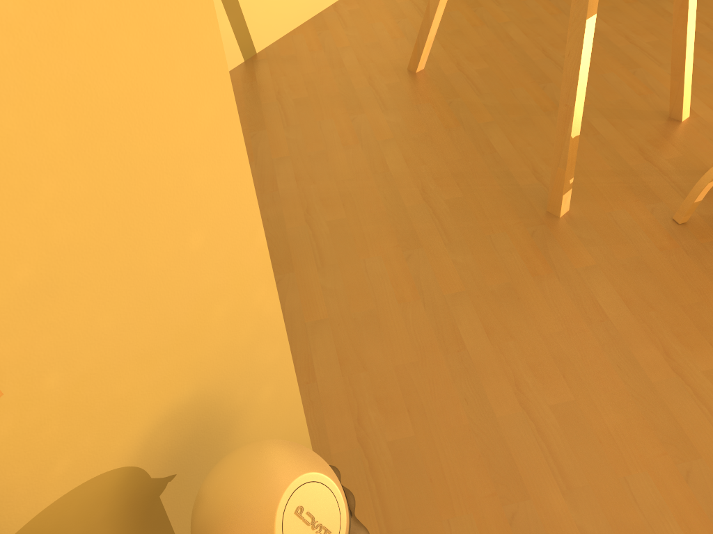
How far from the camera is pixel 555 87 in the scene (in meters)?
2.46

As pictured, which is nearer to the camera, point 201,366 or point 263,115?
point 201,366

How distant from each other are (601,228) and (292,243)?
0.94 m

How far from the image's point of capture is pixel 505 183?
6.71 ft

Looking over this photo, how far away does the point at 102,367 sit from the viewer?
75 centimetres

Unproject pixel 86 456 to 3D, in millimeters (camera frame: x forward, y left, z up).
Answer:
(777, 340, -239)

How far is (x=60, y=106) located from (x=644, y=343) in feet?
4.73

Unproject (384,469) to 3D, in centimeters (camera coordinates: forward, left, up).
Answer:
(136, -6, -45)

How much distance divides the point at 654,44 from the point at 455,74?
35.1 inches

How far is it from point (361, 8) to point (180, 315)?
8.83 feet

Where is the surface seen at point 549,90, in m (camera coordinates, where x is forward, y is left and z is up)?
(2.46, -0.77, 0.70)

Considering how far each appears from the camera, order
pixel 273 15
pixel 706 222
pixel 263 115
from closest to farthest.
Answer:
pixel 706 222 → pixel 263 115 → pixel 273 15

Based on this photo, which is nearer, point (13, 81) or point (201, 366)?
point (13, 81)

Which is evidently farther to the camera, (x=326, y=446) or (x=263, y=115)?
(x=263, y=115)

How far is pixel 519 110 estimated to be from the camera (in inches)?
93.0

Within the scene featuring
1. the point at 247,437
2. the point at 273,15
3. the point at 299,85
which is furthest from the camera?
the point at 273,15

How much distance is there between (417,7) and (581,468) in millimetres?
2483

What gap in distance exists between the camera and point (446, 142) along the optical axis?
7.35 feet

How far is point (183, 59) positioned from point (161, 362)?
15.7 inches

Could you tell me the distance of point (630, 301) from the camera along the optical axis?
1654 millimetres

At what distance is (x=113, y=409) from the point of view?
79 cm

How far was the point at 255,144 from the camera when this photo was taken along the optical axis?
7.55 ft

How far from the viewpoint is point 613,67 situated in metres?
2.55
